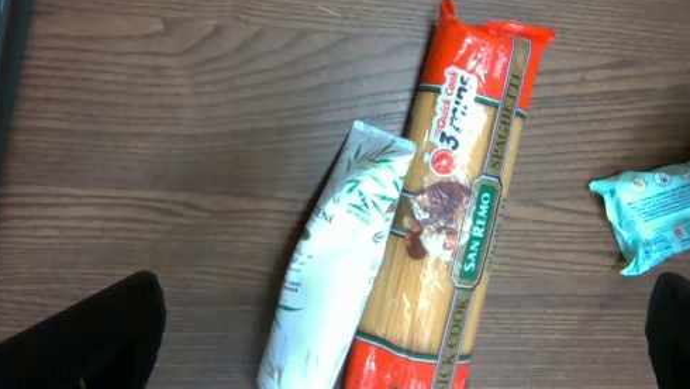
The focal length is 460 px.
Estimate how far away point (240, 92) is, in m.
0.333
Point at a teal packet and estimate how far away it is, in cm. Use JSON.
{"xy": [661, 203], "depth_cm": 35.1}
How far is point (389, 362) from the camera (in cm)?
30.9
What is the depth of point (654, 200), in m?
0.351
